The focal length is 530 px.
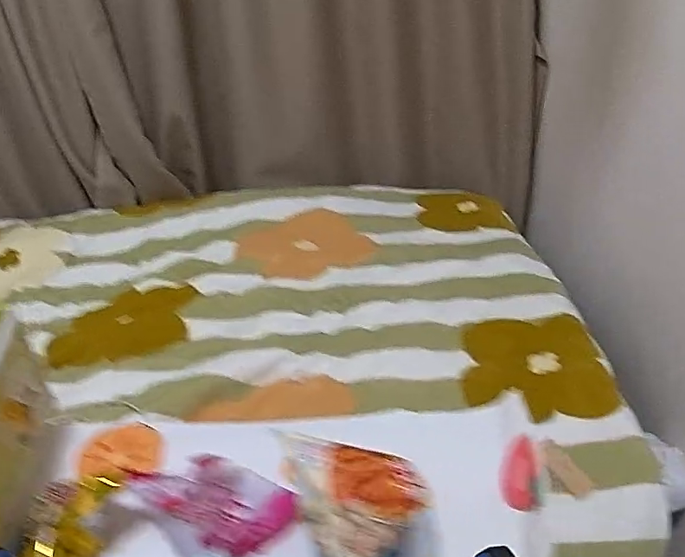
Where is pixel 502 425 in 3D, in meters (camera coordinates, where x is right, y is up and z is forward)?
(0.146, -0.123, 0.448)

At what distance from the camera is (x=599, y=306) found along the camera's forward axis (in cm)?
108.5

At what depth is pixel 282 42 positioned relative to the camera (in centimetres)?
124.6

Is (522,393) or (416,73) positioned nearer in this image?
(522,393)

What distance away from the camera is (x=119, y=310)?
0.93 metres

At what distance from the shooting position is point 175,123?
1.31m

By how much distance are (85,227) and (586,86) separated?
4.015 feet

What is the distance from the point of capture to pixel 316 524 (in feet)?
0.99

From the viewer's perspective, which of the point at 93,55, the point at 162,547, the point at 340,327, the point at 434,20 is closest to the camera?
the point at 162,547

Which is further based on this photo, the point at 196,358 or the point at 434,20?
the point at 434,20

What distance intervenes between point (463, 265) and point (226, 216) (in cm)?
54.2

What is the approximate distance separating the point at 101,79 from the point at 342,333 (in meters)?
0.90

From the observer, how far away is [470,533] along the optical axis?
363mm

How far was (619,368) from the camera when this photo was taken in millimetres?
989

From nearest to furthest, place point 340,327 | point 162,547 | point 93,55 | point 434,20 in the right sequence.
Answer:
point 162,547 < point 340,327 < point 93,55 < point 434,20

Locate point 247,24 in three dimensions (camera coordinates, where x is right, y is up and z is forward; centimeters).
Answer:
(-20.0, 64.4, 120.6)

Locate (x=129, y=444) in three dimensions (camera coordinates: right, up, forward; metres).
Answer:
(-0.190, -0.146, 0.431)

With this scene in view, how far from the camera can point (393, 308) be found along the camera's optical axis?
931 mm

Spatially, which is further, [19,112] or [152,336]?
[19,112]

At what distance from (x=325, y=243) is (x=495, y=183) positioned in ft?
1.99

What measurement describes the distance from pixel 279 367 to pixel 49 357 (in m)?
0.41

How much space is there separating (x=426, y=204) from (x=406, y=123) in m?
0.29

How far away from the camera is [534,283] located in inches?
38.73
